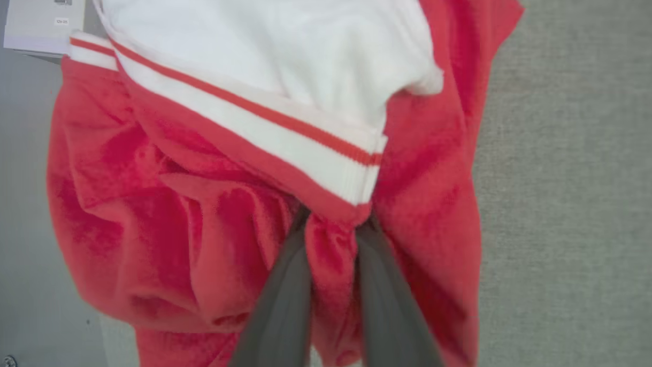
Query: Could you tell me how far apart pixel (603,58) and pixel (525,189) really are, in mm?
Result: distance from pixel (603,58) to pixel (525,189) is roughly 64 mm
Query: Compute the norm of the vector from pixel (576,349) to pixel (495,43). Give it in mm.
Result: The distance of pixel (576,349) from pixel (495,43) is about 141 mm.
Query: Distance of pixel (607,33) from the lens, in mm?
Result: The distance from the camera to pixel (607,33) is 101 mm.
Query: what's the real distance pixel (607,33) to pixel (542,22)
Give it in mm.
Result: The estimated distance from pixel (542,22) to pixel (607,33) is 28 mm.
